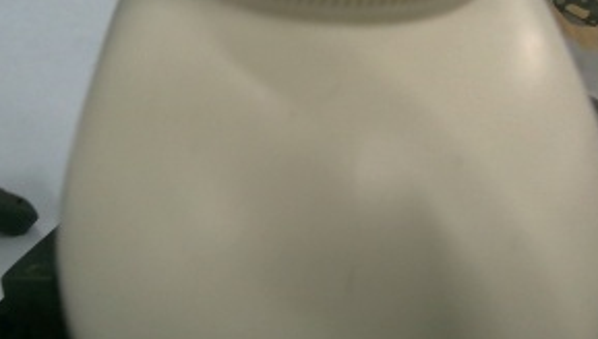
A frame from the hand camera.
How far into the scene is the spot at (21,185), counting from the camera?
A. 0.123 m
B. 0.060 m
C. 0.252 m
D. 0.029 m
C.

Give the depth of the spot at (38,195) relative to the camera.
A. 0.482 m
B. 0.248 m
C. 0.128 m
B.

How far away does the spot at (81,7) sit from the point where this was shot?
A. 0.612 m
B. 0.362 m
B.

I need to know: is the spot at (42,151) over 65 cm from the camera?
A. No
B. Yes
A.

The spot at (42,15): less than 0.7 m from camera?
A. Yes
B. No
A.

